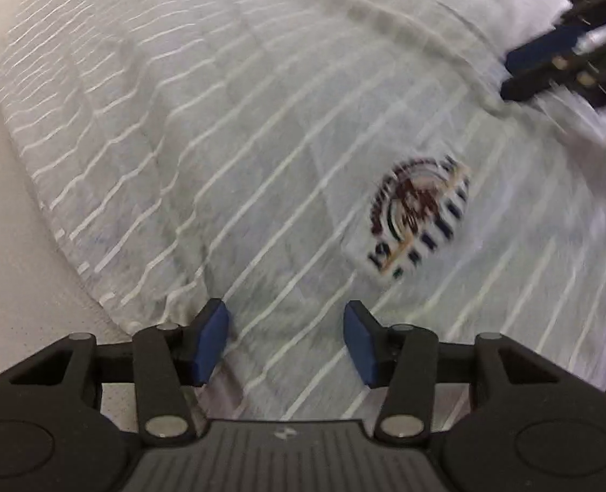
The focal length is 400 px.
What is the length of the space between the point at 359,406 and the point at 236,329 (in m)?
0.06

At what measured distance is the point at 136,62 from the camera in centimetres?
21.2

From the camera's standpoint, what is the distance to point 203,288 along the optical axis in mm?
157

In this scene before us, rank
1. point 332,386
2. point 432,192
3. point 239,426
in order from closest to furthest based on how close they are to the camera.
1. point 239,426
2. point 332,386
3. point 432,192

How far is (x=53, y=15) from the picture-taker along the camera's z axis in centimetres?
25.6

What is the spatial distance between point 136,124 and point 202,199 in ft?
0.21

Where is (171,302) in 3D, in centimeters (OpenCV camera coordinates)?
(-5.3, 2.3, 15.5)

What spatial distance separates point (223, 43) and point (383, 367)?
0.20 meters

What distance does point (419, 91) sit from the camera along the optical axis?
0.665ft

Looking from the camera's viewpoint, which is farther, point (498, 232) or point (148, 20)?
point (148, 20)

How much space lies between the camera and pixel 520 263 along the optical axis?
16.8cm

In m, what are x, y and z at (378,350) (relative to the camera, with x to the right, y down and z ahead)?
(0.020, 0.028, 0.104)

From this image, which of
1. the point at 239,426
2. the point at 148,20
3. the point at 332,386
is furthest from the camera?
the point at 148,20

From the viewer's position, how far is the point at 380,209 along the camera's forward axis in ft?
0.57

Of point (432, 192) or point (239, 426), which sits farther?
point (432, 192)

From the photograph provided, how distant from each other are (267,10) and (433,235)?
18.4cm

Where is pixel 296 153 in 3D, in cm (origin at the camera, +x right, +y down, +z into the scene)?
(-0.3, -4.2, 18.2)

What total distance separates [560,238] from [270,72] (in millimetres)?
176

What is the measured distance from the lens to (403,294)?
16.1 centimetres

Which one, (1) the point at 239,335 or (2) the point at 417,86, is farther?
(2) the point at 417,86

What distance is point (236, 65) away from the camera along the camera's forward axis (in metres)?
0.21

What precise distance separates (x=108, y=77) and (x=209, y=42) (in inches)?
2.61

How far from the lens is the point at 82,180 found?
178 millimetres
